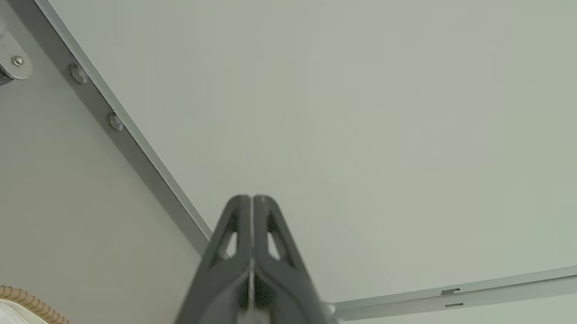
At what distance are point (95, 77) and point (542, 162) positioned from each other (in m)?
0.713

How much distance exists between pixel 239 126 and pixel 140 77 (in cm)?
17.6

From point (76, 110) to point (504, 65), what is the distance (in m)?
0.656

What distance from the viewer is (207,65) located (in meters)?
0.608

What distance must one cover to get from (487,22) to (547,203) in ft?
1.121

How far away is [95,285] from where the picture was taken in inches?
23.32

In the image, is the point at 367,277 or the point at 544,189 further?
the point at 367,277

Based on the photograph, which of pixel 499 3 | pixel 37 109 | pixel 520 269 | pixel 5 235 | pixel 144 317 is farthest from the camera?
pixel 520 269

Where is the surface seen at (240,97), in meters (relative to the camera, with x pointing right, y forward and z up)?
(-0.075, 0.634, 0.102)

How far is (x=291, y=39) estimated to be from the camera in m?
0.577

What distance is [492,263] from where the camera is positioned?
2.635 feet

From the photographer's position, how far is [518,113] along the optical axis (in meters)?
0.616

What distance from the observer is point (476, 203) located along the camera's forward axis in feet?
2.362

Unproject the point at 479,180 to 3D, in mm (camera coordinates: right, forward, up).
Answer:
(309, 693, -30)

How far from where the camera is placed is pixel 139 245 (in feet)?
2.322

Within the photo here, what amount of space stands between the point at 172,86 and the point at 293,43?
7.94 inches

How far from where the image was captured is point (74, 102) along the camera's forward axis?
66.3 centimetres

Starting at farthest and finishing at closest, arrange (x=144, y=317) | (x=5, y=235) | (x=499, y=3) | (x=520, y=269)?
(x=520, y=269) → (x=144, y=317) → (x=499, y=3) → (x=5, y=235)

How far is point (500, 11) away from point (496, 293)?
58.1cm

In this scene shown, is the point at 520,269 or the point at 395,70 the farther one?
the point at 520,269

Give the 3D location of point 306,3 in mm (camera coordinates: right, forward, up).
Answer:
(23, 548, 208)

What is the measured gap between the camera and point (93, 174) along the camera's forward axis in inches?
25.77
